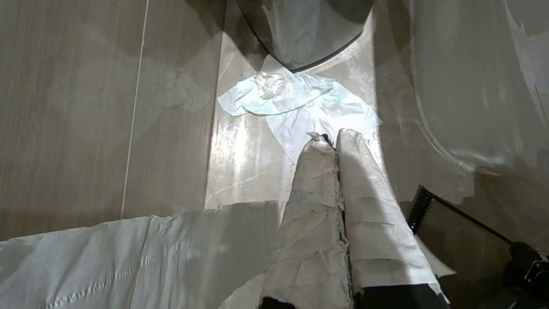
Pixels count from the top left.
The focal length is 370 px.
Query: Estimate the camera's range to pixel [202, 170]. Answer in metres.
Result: 0.605 metres.
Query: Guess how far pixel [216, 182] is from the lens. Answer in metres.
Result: 0.629 metres.
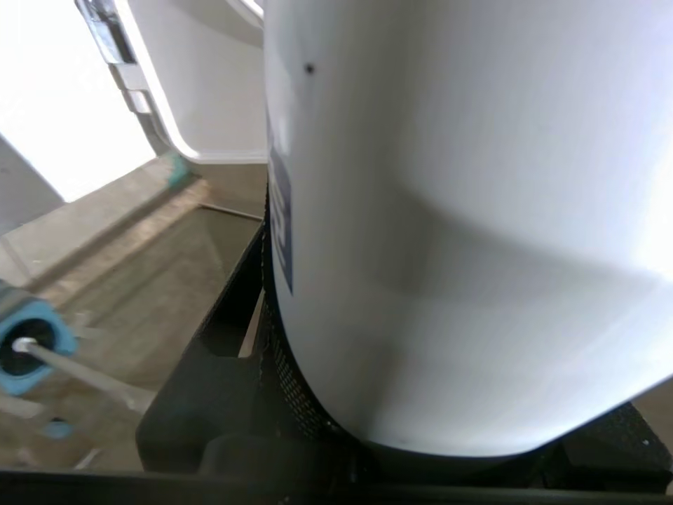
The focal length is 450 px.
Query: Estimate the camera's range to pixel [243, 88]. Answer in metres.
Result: 0.322 metres.
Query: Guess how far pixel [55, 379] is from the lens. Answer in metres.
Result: 0.618 metres.
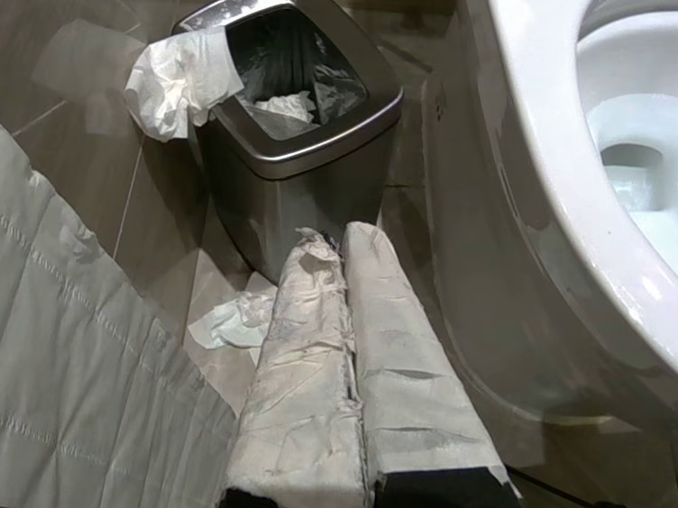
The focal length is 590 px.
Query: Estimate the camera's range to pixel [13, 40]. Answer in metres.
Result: 0.326 metres.
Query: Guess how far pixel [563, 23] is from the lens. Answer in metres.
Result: 0.451 metres.
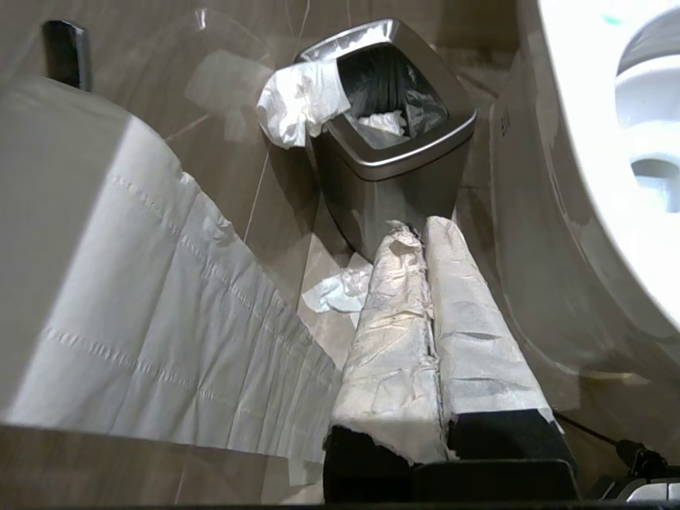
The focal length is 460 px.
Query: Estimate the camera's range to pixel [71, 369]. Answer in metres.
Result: 0.142 metres.
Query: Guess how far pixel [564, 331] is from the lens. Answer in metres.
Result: 0.661 metres.
